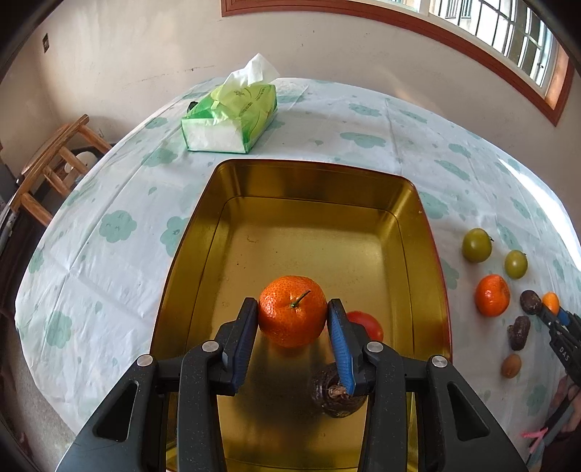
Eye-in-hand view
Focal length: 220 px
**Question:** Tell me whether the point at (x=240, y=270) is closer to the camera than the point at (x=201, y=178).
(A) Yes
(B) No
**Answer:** A

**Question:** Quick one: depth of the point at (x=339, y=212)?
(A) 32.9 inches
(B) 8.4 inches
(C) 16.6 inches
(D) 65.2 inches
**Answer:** B

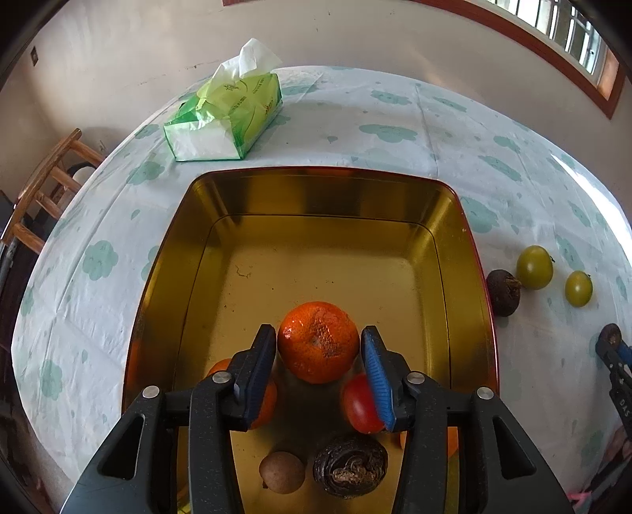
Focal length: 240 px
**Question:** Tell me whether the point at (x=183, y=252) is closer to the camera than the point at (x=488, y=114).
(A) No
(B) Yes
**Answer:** B

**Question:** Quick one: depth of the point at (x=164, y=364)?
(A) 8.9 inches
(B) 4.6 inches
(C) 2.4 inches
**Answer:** B

